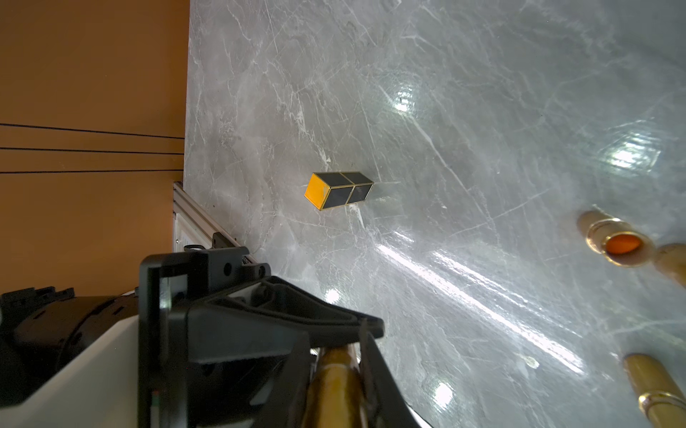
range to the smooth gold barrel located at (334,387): 7.5 centimeters
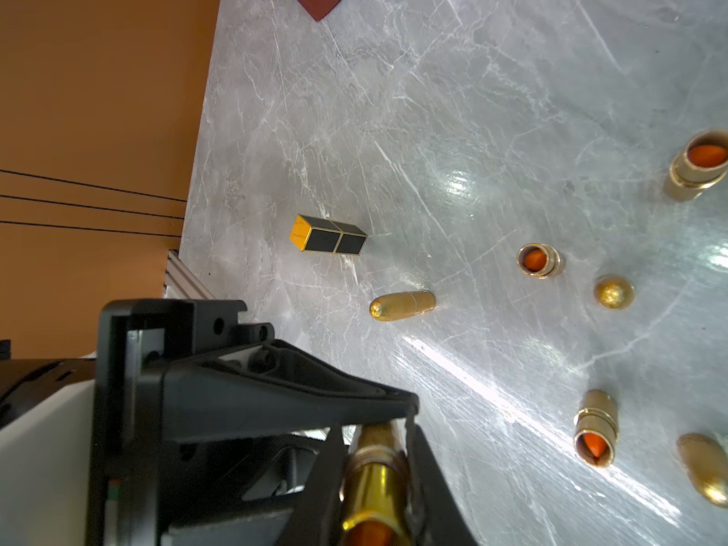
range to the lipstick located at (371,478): 7.3 centimeters
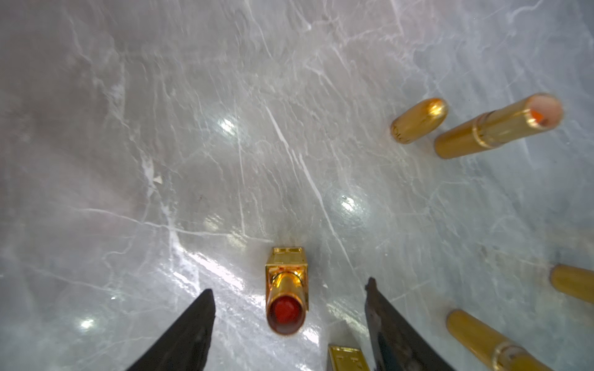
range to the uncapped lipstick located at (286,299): 8.8 centimeters
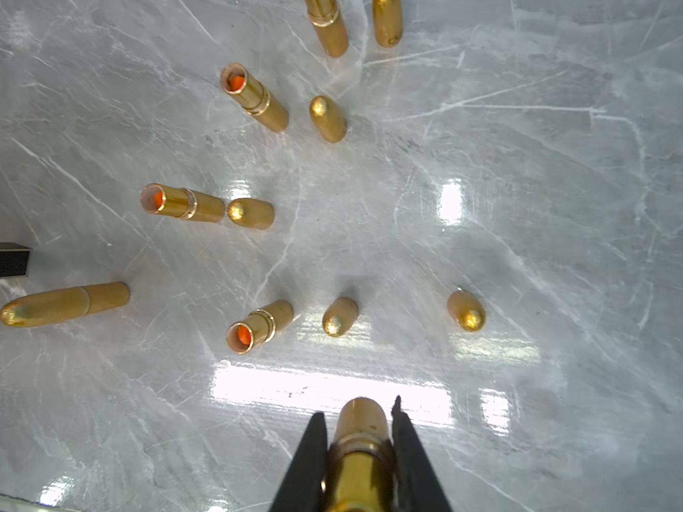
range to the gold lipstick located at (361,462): 7.5 centimeters
